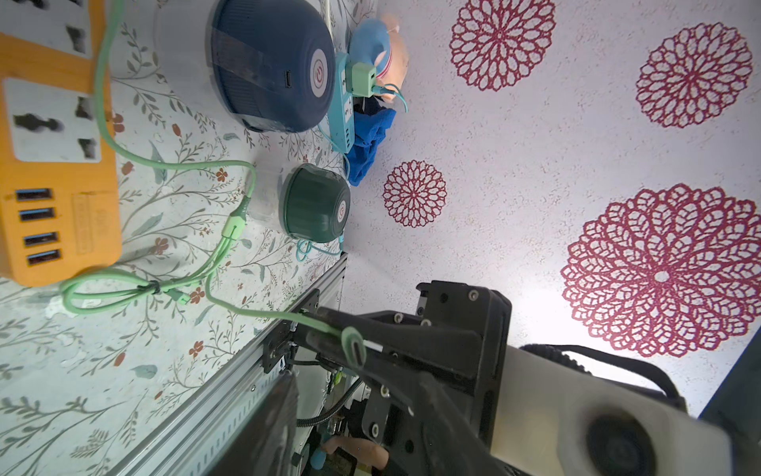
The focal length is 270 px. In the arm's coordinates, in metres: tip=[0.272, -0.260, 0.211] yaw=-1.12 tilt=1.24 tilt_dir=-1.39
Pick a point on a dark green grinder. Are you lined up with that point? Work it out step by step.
Dark green grinder: at (314, 202)
Spot straight below the gripper: (49, 262)
Offset right in the image ≈ 0.175 m
Offset up in the image ≈ -0.068 m (as if seen from straight overhead; perspective puts the point's pixel above the landing spot)
Image right, in the arm's axes = (cos(yaw), sin(yaw)) = (cos(-1.12), sin(-1.12)) = (0.436, -0.900)
Image up, in the arm's axes = (-sin(yaw), cos(yaw)) = (0.900, 0.436)
Move = offset right · image right + offset up · image up = 0.175 · (0.436, -0.900) + (-0.068) · (0.900, 0.436) = (0.015, -0.187) m
Target = tip + move = (0.272, -0.260) + (0.015, -0.187) = (0.287, -0.447) m
Distance to move = √(0.015² + (-0.187)²) = 0.188 m
Lined up (within 0.02 m)? 0.188 ≥ 0.02, so no
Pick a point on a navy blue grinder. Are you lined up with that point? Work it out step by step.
Navy blue grinder: at (268, 62)
Spot straight below the gripper: (49, 262)
Offset right in the image ≈ 0.127 m
Offset up in the image ≈ 0.066 m
Image right, in the arm's axes = (cos(yaw), sin(yaw)) = (cos(-1.12), sin(-1.12)) = (0.436, -0.900)
Image up, in the arm's axes = (-sin(yaw), cos(yaw)) = (0.900, 0.436)
Move = offset right · image right + offset up · image up = 0.127 · (0.436, -0.900) + 0.066 · (0.900, 0.436) = (0.115, -0.086) m
Target = tip + move = (0.272, -0.260) + (0.115, -0.086) = (0.387, -0.346) m
Distance to move = √(0.115² + (-0.086)²) = 0.144 m
Lined up (within 0.02 m)? 0.144 ≥ 0.02, so no
